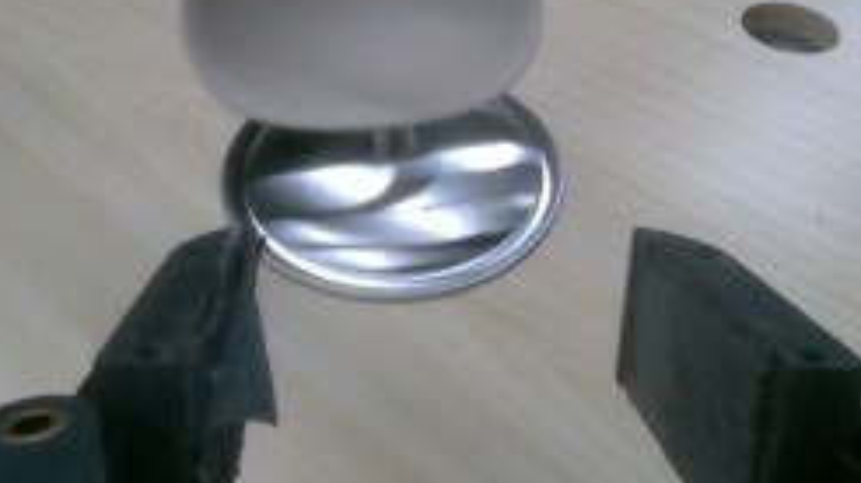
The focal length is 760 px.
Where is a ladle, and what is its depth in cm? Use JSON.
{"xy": [362, 12], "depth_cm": 18.8}
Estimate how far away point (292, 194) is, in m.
0.321
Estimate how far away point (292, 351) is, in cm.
27.4
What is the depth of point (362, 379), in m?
0.265
